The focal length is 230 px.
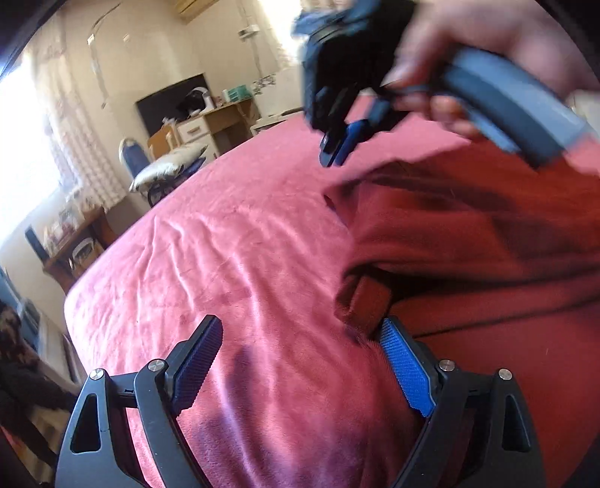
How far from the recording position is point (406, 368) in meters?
0.078

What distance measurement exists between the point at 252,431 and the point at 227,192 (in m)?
0.367

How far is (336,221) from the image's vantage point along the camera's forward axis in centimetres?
21.7

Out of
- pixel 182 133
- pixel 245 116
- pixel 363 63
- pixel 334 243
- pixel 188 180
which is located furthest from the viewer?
pixel 245 116

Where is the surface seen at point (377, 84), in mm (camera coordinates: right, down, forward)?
(50, -109, 112)

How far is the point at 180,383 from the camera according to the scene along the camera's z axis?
6.4 cm

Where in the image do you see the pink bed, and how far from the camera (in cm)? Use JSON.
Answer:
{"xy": [233, 240], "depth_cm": 24.9}

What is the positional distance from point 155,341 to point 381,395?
0.611ft

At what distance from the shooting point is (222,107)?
5.674 feet

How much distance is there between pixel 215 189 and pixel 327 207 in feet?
0.915

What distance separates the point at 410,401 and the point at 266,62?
2412 mm

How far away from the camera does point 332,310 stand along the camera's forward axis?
0.144m

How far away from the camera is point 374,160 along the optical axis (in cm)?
30.4

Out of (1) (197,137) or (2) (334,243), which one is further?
(1) (197,137)

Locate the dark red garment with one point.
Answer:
[469, 240]

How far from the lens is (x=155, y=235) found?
1.196 feet

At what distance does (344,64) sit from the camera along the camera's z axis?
0.375 feet

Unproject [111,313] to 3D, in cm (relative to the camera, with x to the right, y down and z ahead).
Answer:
(-25.6, 8.0, 22.6)
